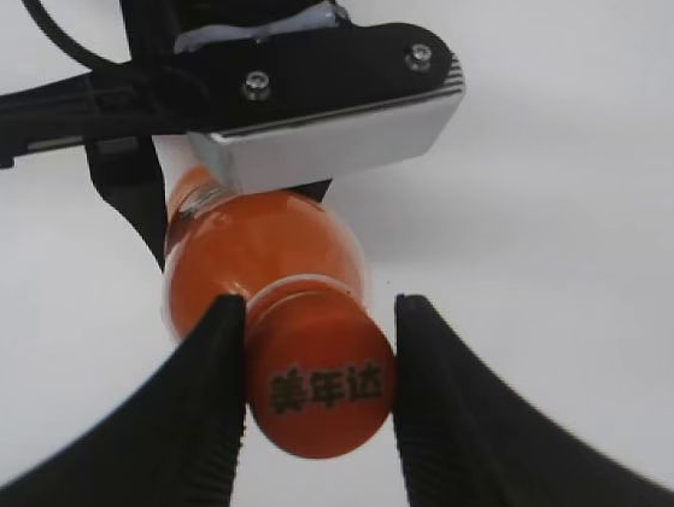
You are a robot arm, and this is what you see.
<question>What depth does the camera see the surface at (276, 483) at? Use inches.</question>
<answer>15.1 inches or so.</answer>
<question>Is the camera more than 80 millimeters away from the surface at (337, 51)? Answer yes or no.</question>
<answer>Yes.</answer>
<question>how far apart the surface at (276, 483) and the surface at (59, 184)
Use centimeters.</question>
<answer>About 22.3 centimeters apart.</answer>
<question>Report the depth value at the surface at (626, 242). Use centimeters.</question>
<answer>Approximately 42.4 centimeters.</answer>
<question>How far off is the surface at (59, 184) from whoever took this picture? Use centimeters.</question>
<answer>That's 31.5 centimeters.</answer>
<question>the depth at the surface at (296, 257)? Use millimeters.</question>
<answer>It's 159 millimeters away.</answer>
